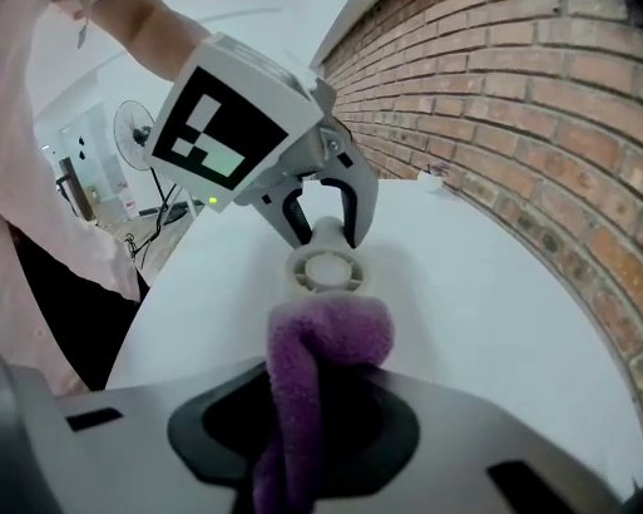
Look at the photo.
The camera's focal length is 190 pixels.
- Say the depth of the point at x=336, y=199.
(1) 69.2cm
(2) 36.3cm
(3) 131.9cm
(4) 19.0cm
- 2
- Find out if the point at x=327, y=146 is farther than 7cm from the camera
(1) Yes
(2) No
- 1
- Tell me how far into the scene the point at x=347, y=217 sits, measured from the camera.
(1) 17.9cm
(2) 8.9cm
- 1
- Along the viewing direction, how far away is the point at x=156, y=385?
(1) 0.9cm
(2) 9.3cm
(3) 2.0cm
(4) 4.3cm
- 2
